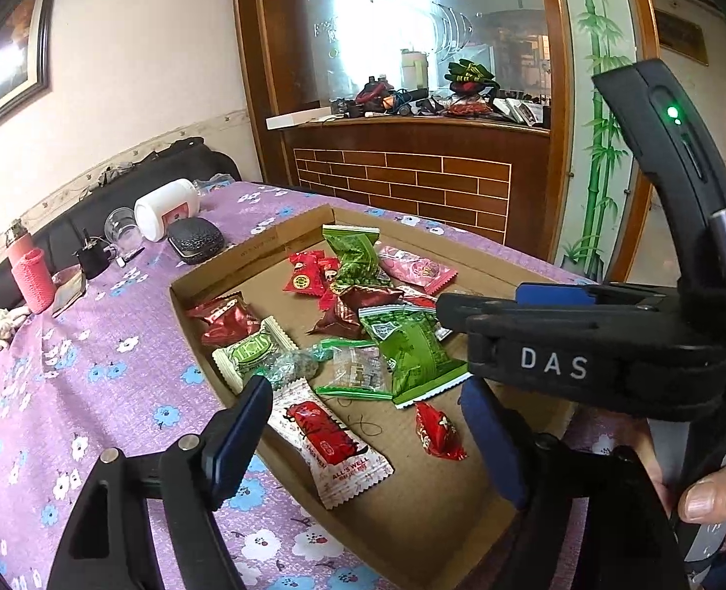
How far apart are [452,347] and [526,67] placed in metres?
0.93

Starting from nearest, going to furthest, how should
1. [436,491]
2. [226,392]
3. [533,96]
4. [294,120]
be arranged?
1. [436,491]
2. [226,392]
3. [533,96]
4. [294,120]

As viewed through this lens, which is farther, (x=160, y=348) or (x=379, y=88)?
(x=379, y=88)

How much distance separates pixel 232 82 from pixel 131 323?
5.988 ft

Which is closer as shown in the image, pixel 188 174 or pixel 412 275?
pixel 412 275

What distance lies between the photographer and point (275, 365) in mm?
180

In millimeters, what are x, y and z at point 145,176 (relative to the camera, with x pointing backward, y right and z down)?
(-1117, -1059, -581)

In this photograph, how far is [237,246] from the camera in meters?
0.28

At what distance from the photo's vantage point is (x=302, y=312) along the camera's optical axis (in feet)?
0.81

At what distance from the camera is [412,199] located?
0.95 meters

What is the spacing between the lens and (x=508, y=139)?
0.66 metres

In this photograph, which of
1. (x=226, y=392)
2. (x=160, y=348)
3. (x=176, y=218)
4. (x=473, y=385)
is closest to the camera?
(x=473, y=385)

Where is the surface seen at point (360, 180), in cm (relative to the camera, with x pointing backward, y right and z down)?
(-104.9, -1.1, -41.6)

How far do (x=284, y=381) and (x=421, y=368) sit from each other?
8.2cm

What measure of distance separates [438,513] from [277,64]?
1620 millimetres

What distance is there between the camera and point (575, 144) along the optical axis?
0.64m

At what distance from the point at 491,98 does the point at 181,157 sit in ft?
4.61

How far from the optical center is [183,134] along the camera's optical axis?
1317mm

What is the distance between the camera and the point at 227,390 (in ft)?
0.56

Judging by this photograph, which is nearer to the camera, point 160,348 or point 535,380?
point 535,380

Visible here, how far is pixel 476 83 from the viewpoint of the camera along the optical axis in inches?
26.51

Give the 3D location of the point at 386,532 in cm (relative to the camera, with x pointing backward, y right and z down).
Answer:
(-10.9, 1.1, 11.0)

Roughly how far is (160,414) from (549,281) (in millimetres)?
301
